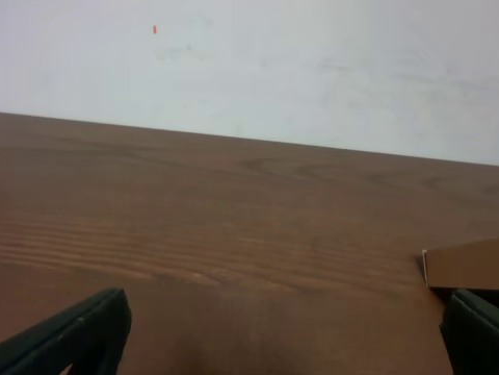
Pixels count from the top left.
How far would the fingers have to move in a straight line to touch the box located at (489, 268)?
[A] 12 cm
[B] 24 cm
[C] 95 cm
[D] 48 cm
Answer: [B] 24 cm
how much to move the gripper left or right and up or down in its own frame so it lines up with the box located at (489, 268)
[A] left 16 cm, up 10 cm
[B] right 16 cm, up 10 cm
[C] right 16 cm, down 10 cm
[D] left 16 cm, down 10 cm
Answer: [C] right 16 cm, down 10 cm
